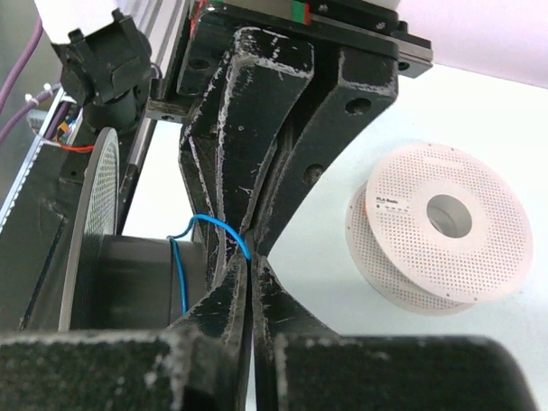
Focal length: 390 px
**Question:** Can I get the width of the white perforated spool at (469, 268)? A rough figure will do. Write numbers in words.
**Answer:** One hundred ninety-six millimetres.

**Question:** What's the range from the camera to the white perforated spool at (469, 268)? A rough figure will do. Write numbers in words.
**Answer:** Four hundred ten millimetres.

